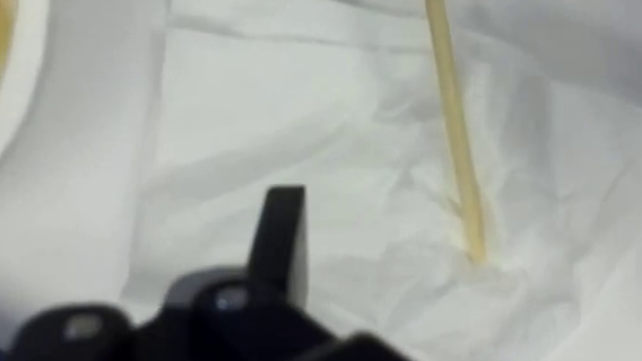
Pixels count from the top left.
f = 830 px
What depth does the camera see the spot at (411, 93) at? A rough figure will do.
Answer:
25 cm
Depth of the wooden stirrer seen at (436, 9) from the viewer? A rough figure will do.
Answer:
22 cm
Looking at this photo, what's the depth of the spot at (276, 157)? A rough figure will do.
Answer:
25 cm
